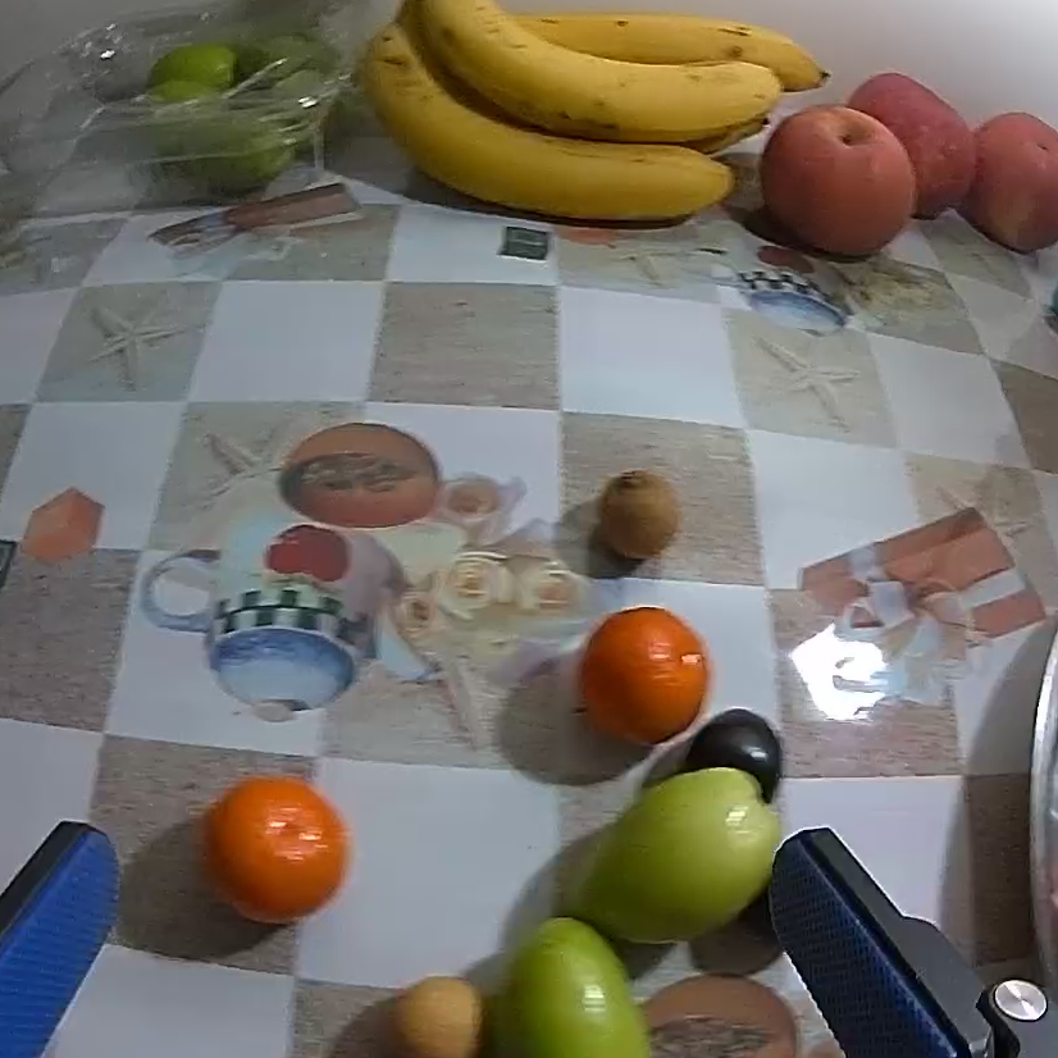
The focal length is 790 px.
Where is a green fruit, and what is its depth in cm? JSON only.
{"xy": [569, 1040], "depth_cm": 15.2}
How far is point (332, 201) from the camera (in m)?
0.322
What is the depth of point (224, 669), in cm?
22.7
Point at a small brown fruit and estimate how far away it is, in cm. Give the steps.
Pixel: (641, 509)
Endpoints: (638, 470), (638, 559)
Size in the image = 559 − 470 = 89 px
Real size ≈ 2.6 cm
Distance = focal length × real size / size in the image = 790 × 2.6 / 89 = 23.1 cm
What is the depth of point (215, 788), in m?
0.211
